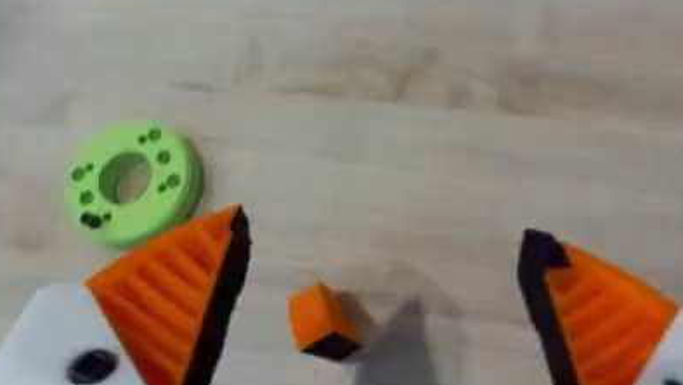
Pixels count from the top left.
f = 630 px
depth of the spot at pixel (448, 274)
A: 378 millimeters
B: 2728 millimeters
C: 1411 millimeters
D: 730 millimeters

A: 378 millimeters

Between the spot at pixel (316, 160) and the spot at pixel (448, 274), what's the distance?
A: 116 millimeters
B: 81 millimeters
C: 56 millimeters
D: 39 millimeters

A: 116 millimeters

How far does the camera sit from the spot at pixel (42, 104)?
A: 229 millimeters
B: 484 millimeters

B: 484 millimeters

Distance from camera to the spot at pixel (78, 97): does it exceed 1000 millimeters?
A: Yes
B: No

B: No

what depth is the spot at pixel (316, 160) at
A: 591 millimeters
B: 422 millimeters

B: 422 millimeters

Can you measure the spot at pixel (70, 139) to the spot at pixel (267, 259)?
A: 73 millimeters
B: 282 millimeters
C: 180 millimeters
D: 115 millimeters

C: 180 millimeters

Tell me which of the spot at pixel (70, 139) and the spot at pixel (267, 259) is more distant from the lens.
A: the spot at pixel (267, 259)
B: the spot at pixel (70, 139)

B: the spot at pixel (70, 139)

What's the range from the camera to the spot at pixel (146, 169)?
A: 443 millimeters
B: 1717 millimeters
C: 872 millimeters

A: 443 millimeters

